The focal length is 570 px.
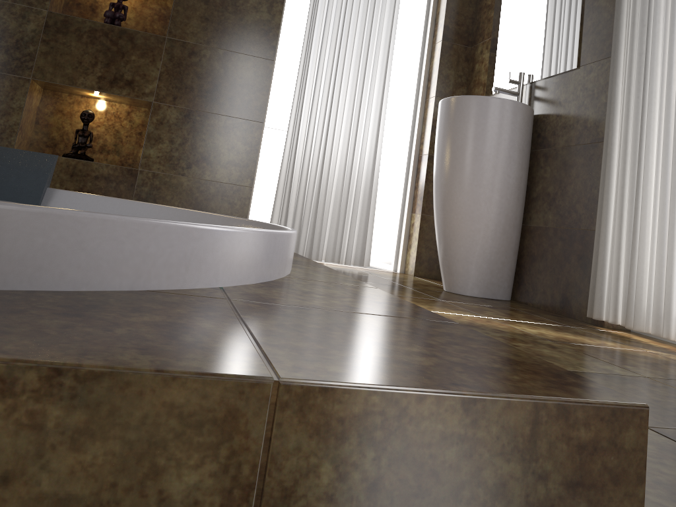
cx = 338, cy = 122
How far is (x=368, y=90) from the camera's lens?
3322 millimetres

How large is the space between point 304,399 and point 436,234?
7.76 ft

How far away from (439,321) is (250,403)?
0.47 meters

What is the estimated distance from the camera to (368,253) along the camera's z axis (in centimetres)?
320

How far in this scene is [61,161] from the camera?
2820mm

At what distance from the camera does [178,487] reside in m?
0.38

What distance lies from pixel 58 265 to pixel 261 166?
16.4 ft

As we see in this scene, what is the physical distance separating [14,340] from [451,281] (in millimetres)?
2389

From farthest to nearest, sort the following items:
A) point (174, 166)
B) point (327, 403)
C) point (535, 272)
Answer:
point (174, 166)
point (535, 272)
point (327, 403)

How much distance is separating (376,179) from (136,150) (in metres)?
1.36

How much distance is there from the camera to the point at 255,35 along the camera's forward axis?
125 inches

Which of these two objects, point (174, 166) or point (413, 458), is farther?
point (174, 166)

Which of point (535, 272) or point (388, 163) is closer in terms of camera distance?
point (535, 272)

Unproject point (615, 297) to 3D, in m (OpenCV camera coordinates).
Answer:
(0.98, 0.62, 2.02)

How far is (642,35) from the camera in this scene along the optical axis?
84.9 inches

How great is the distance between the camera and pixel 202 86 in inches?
121

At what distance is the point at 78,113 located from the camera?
3135 millimetres

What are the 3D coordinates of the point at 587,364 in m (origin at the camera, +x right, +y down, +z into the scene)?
(0.58, 0.57, 1.33)

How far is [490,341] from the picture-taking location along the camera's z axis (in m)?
0.70

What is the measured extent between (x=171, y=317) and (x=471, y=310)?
5.53 ft

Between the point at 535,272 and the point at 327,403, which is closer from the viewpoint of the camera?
the point at 327,403

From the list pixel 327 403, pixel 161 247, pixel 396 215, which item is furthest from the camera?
pixel 396 215

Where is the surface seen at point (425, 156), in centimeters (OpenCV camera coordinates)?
(53, 20, 343)
